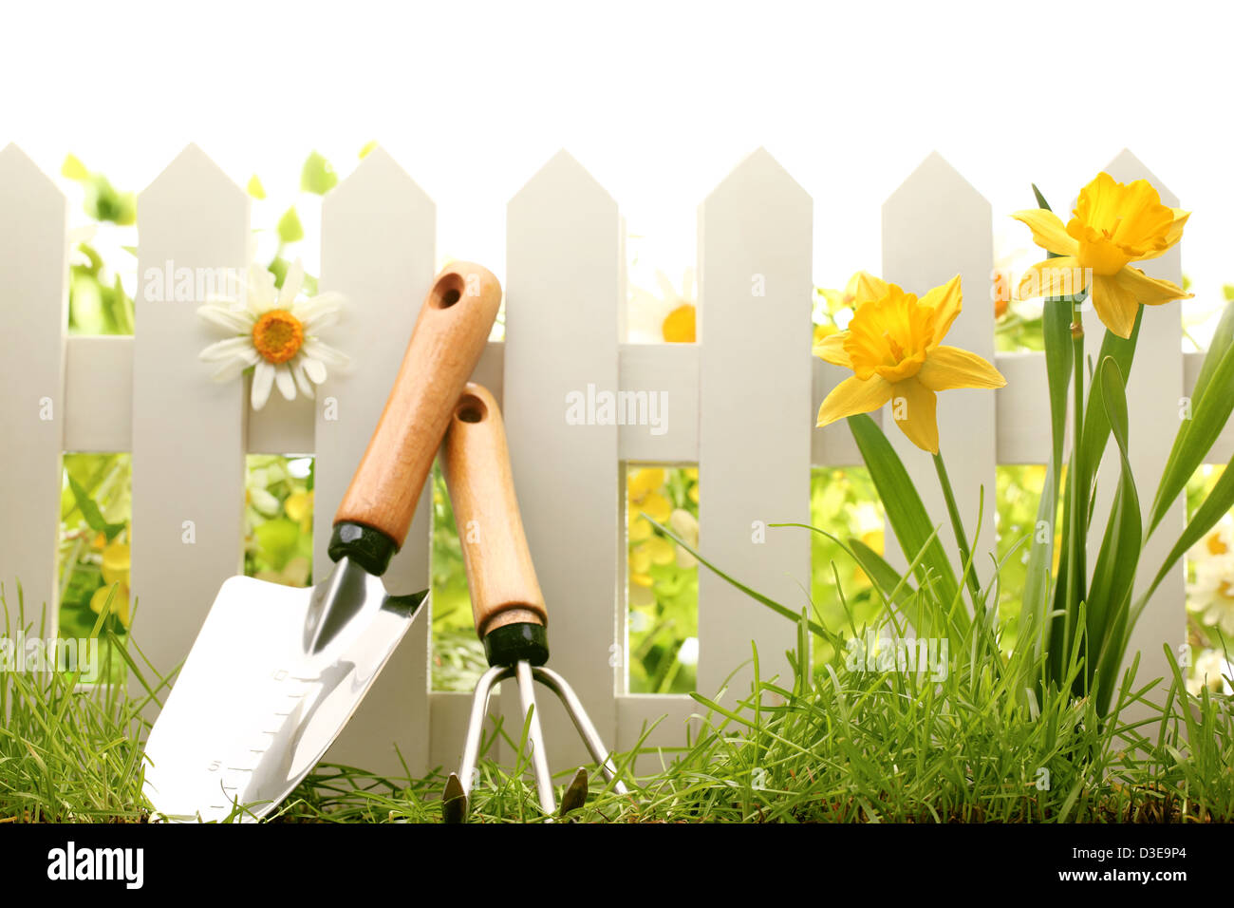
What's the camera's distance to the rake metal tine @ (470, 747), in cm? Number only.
50.1
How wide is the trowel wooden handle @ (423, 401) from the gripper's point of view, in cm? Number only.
3.3
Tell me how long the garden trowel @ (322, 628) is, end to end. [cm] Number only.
31.8
